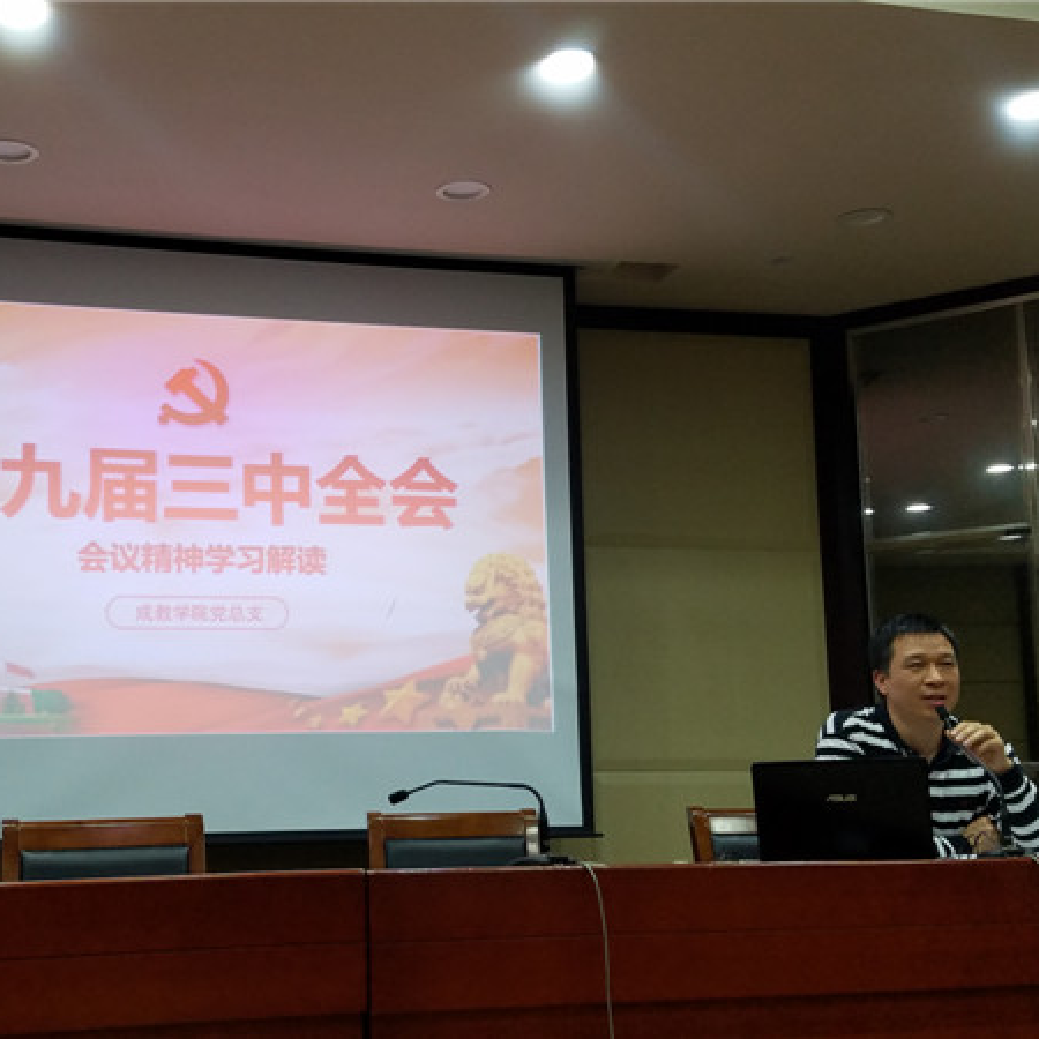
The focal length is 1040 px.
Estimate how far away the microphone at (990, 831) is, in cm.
208.0
